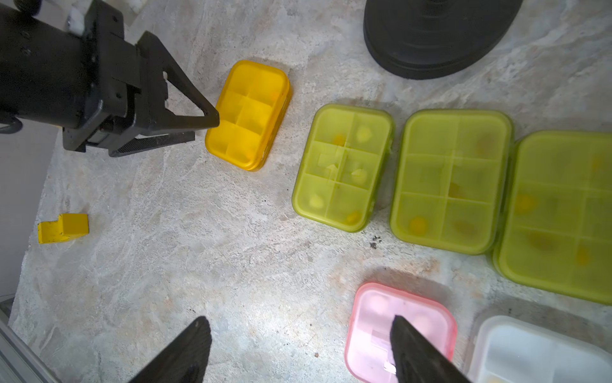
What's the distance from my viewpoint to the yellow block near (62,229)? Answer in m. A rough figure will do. Approximately 0.29 m
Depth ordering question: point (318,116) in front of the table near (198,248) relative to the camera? Yes
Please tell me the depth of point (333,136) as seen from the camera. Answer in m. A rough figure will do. Approximately 0.19 m
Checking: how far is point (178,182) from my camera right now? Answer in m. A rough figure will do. Approximately 0.27 m
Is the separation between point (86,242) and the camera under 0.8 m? Yes
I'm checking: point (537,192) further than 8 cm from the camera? Yes
